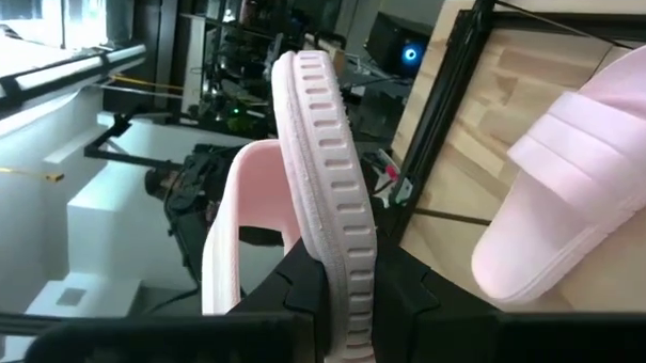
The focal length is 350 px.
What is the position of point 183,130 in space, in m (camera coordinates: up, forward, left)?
(0.739, 5.008, 2.041)

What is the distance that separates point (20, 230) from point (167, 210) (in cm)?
382.5

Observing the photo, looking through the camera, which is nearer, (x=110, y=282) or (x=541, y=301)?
(x=541, y=301)

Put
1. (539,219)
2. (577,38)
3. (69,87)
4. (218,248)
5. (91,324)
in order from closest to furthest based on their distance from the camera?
(91,324)
(218,248)
(539,219)
(577,38)
(69,87)

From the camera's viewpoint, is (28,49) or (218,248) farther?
(28,49)

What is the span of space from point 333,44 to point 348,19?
3.054 meters

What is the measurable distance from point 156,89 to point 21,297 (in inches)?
109.08

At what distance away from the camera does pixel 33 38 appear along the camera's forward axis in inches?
108.98

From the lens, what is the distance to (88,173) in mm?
4310

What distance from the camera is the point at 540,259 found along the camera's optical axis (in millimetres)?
319

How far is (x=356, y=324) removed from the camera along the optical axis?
84 mm

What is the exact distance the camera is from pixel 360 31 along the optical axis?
3920 mm

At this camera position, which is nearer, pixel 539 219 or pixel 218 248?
pixel 218 248

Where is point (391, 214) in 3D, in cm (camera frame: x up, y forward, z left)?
(-6.2, 67.1, -13.0)

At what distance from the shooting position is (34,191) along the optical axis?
3373 millimetres

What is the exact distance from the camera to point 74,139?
3.984m

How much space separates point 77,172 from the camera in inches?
160.70

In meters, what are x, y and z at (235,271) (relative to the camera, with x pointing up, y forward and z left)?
(-0.033, 0.128, 0.032)

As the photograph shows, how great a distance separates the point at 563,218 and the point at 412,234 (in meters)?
0.340

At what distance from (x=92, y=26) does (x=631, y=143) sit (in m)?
4.052

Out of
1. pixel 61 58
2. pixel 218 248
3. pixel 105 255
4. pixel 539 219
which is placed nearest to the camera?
pixel 218 248

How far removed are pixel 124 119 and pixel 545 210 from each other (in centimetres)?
223.6

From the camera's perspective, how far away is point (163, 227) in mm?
4240
